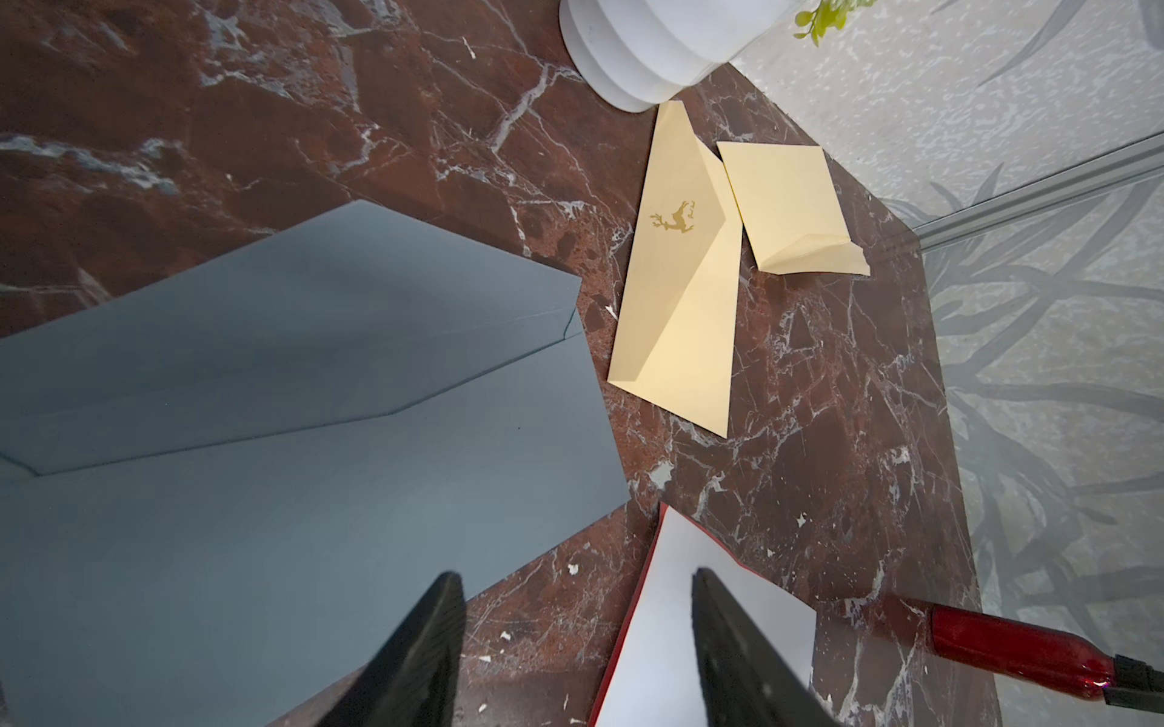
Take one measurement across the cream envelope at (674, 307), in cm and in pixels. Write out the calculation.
True size ≈ 19.9 cm
Opposite edges: (667, 409), (689, 122)
Size in pixels = sqrt((689 - 667)^2 + (409 - 122)^2) = 288 px
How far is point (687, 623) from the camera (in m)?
0.241
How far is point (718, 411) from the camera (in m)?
0.292
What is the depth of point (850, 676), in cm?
32.8
